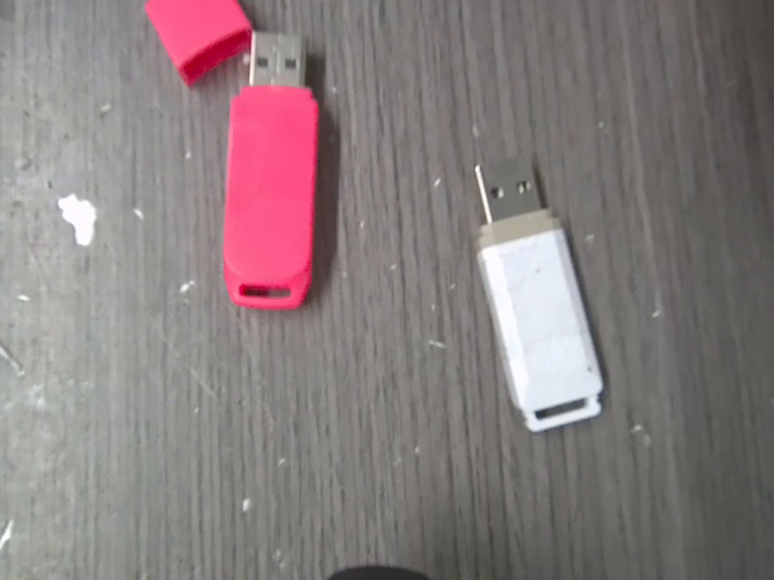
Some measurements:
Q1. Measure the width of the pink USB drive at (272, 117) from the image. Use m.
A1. about 0.018 meters

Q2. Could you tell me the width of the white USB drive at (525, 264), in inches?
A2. about 0.7 inches

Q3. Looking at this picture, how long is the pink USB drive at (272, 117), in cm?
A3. about 5.5 centimeters

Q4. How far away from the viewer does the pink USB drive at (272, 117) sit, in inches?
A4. about 5.0 inches

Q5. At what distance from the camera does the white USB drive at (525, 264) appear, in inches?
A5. about 4.9 inches

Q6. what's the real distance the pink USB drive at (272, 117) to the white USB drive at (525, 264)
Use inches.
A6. about 2.3 inches

